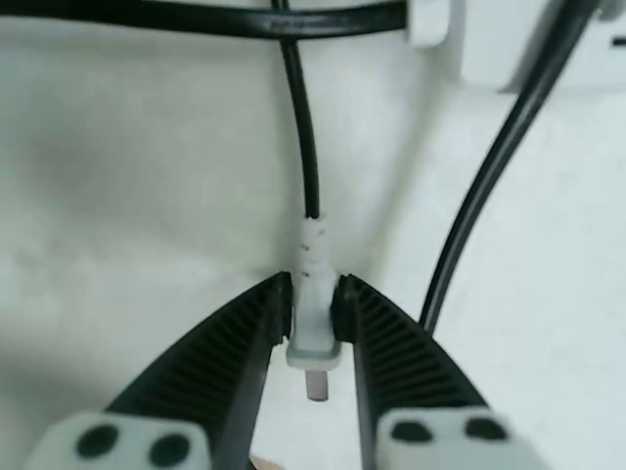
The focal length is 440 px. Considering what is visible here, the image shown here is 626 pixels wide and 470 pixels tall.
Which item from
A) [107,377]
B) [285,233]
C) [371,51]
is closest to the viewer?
[371,51]

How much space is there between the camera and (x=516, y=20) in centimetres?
7.5

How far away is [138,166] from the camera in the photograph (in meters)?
0.113

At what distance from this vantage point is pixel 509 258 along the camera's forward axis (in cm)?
12.1

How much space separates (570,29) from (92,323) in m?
0.144

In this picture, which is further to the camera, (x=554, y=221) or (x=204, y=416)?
(x=554, y=221)

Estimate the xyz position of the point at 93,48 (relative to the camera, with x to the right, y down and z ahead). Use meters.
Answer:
(-0.048, -0.040, 0.100)

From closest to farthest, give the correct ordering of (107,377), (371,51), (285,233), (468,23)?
1. (468,23)
2. (371,51)
3. (285,233)
4. (107,377)

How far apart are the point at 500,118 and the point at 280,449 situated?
13.6cm

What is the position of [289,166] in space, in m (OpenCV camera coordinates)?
(-0.005, -0.015, 0.112)

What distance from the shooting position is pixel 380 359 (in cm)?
9.5

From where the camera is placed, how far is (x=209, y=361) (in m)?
0.095

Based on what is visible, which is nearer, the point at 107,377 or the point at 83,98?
the point at 83,98

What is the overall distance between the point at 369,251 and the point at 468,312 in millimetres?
36

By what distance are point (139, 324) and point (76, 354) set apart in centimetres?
2.7

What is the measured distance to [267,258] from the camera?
125mm

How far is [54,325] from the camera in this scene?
0.464 feet

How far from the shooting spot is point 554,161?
0.108 meters

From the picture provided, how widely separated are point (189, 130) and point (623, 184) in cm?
10.8

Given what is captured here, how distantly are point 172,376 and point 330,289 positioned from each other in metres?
0.048

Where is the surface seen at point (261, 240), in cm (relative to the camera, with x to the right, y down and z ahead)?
(-1.3, 0.3, 12.2)

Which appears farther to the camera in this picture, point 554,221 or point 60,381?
point 60,381

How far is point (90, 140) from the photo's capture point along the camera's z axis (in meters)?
0.110
